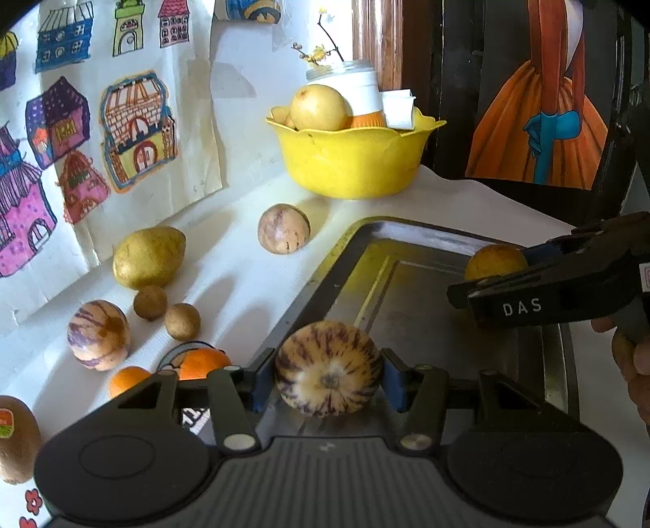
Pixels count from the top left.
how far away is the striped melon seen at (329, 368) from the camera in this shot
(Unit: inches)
4.8 inches

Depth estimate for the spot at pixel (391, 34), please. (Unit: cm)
31.8 centimetres

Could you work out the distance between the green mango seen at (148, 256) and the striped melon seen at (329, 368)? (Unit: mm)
181 millimetres

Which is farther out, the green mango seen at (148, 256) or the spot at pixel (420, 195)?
the spot at pixel (420, 195)

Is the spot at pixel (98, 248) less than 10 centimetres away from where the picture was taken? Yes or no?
no

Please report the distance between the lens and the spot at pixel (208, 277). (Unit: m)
0.253 metres

